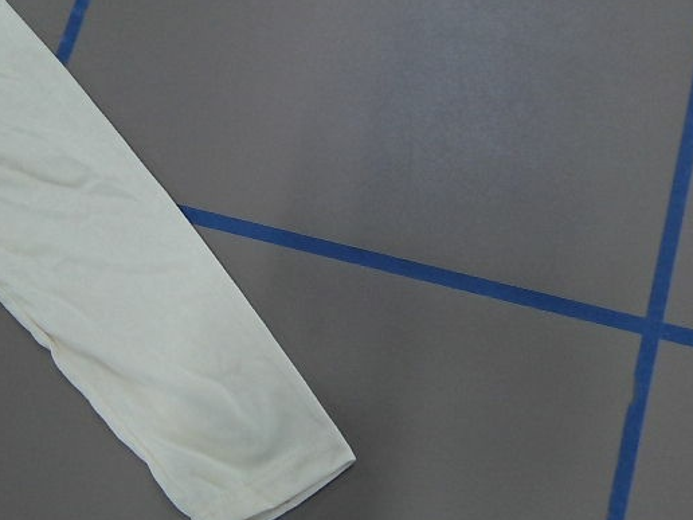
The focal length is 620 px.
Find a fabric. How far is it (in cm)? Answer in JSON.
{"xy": [26, 183], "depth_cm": 39.6}
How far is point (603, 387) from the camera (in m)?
0.356
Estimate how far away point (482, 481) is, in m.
0.353
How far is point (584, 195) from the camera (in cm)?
37.3
